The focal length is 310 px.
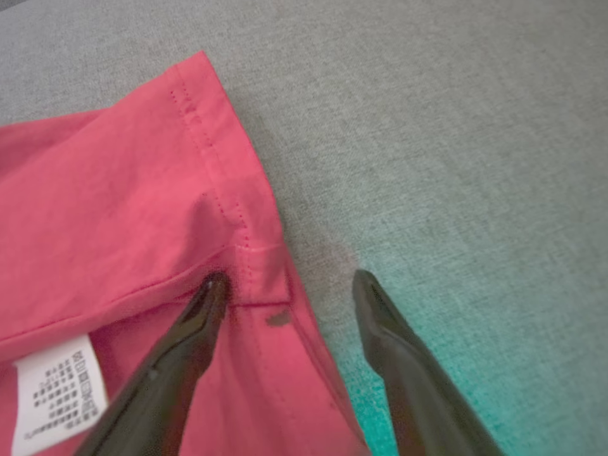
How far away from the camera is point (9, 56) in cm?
18.4

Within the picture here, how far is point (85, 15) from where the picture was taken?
193 millimetres

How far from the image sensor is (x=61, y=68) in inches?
6.84

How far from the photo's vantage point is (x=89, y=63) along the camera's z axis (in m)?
0.172

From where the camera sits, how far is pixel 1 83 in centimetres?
17.3

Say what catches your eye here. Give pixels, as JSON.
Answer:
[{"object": "label", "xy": [58, 392]}]

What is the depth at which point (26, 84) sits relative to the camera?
0.170 m

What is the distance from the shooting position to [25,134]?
0.140 meters

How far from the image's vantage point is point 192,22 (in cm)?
17.9
